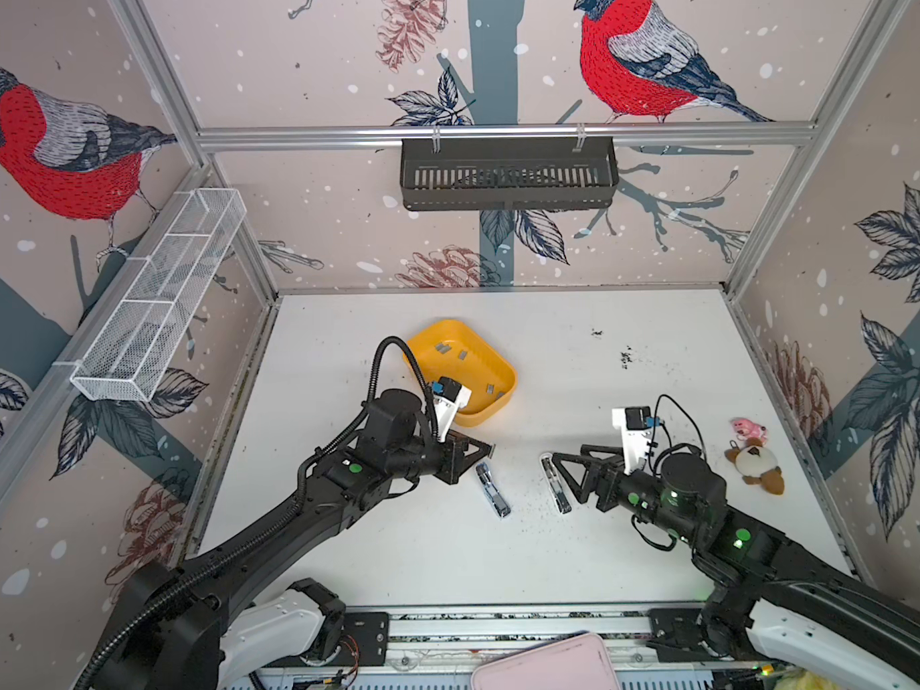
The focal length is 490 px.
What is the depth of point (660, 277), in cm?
125.5
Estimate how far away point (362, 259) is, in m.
1.217
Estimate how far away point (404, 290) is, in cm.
127.7
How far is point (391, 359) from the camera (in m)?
1.112
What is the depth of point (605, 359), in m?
1.098
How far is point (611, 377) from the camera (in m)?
1.069
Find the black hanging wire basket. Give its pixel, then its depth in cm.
(478, 175), 107.4 cm
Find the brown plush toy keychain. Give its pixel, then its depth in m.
(747, 454), 0.916 m
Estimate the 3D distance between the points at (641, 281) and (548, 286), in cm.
24.2
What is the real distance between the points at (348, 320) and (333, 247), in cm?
18.0
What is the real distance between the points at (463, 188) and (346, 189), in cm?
25.8
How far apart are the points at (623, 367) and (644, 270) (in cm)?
29.3
